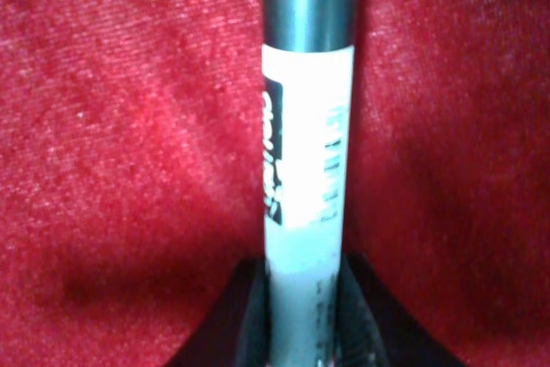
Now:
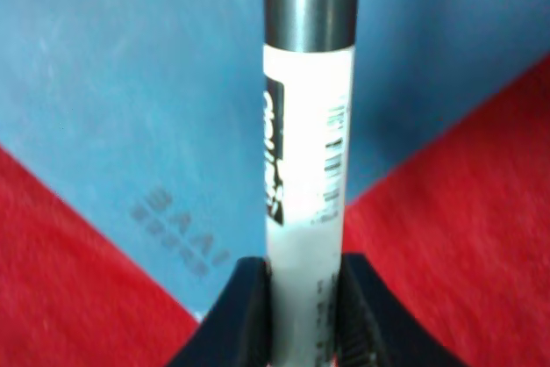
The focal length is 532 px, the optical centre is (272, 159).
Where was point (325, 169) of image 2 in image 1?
moved
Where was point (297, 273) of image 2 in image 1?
moved
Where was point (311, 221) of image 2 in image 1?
moved
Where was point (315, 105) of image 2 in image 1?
moved
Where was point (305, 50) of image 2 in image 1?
moved
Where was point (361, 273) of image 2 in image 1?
on the gripper
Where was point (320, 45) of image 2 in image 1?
moved
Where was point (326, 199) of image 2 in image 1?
moved
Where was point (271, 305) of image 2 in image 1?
moved
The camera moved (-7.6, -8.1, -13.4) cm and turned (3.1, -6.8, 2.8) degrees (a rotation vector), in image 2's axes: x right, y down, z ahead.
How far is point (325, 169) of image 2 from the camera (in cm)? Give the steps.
Match in image 1: it moved, so can't triangulate
Depth by eye: about 9.4 cm
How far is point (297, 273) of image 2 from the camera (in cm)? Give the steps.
Match in image 1: it moved, so can't triangulate
Depth by eye: about 10.3 cm
